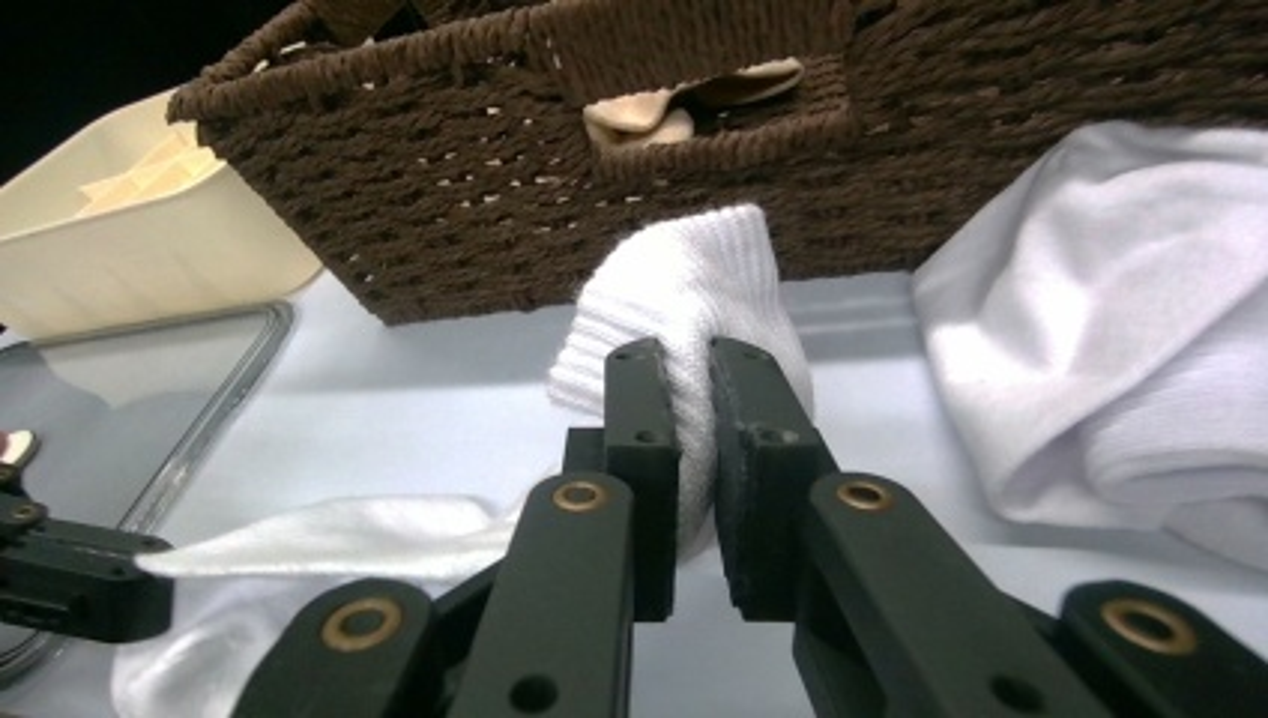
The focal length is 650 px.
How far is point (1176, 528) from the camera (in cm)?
14.1
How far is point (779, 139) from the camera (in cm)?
19.0
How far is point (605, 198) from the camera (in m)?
0.232
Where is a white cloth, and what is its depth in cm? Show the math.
Location: (1090, 291)
Edge pixels: (1090, 127), (1090, 525)
Apparent size = 525 - 127 = 398 px
Physical size ≈ 10.2 cm
Distance = focal length * physical size / apparent size = 650 * 10.2 / 398 = 16.7 cm
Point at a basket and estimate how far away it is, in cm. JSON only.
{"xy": [408, 142], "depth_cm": 22.3}
